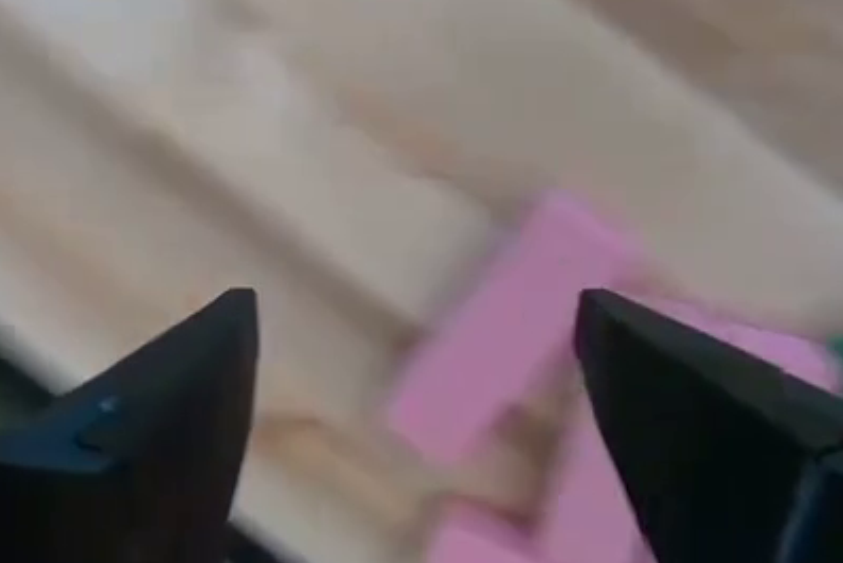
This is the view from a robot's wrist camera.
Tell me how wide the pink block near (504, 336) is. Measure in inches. about 1.1 inches
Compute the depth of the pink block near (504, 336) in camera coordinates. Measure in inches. about 7.1 inches
